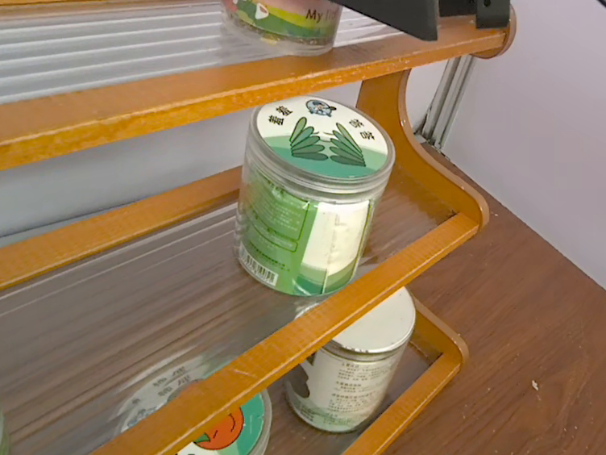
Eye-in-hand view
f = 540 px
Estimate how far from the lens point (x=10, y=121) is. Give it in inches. about 7 in
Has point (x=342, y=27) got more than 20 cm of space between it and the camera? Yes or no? yes
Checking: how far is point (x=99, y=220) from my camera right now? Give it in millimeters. about 354 mm
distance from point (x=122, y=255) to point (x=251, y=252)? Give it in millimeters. about 70 mm
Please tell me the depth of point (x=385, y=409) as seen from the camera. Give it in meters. about 0.45 m
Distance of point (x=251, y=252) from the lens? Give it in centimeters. about 34 cm
